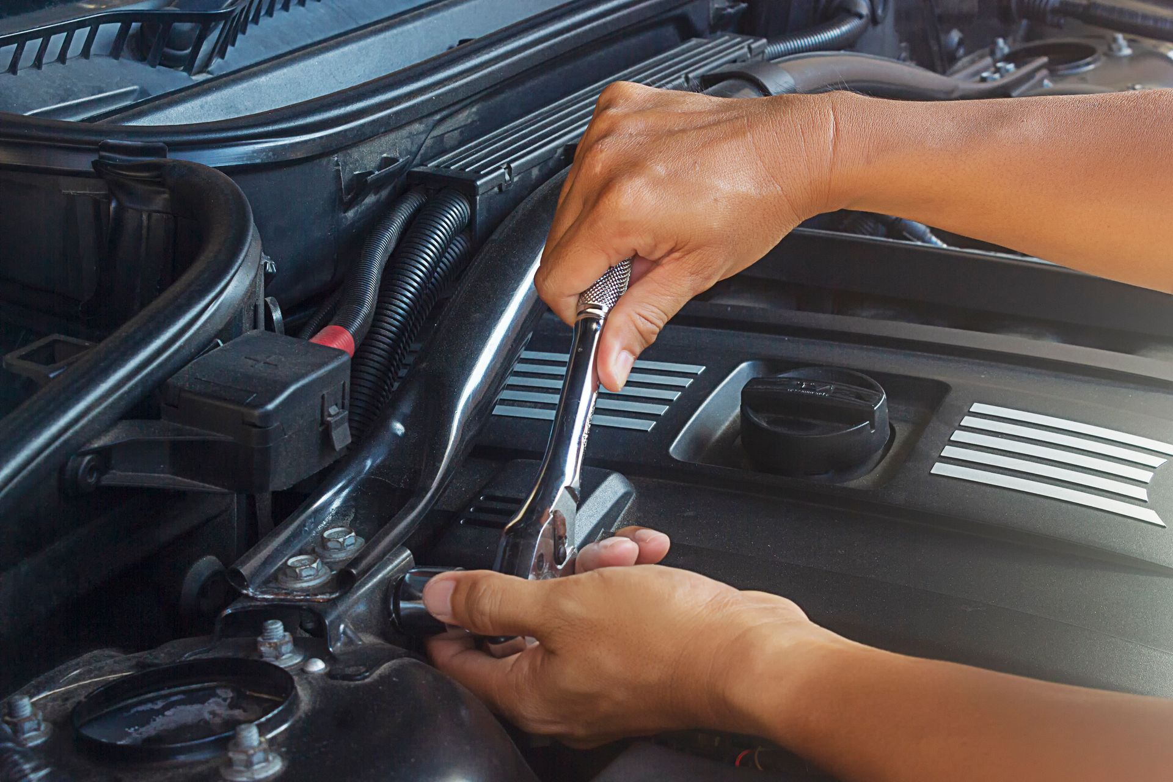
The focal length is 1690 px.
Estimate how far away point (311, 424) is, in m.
0.670
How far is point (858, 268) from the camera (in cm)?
100.3
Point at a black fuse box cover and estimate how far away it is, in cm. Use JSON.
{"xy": [263, 410], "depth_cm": 64.1}
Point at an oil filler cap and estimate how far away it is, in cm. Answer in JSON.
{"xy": [814, 422], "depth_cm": 80.8}
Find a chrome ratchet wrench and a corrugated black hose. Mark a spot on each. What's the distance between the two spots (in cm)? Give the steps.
Chrome ratchet wrench: pixel (556, 469), depth ≈ 72.5 cm
Corrugated black hose: pixel (404, 303), depth ≈ 86.3 cm
Gap in the image plane ≈ 11.3 cm
Depth gap = 86.3 − 72.5 = 13.8 cm
Distance = √(gap in the image plane² + depth gap²) = √(11.3² + 13.8²) = 17.8 cm
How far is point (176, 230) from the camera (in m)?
0.747
